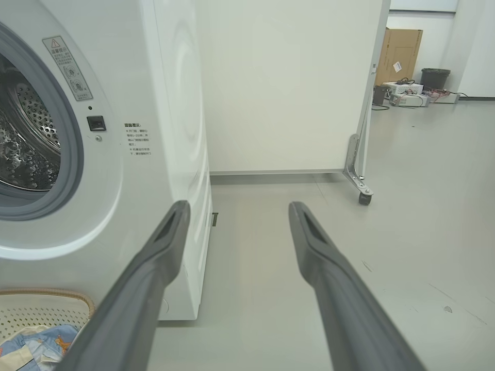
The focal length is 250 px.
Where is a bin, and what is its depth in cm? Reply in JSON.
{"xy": [434, 78], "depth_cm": 254.8}
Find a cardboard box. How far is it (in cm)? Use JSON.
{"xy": [397, 51], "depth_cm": 255.9}
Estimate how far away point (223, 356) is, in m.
0.52
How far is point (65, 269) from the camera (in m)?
0.47
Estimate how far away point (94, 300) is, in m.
0.52
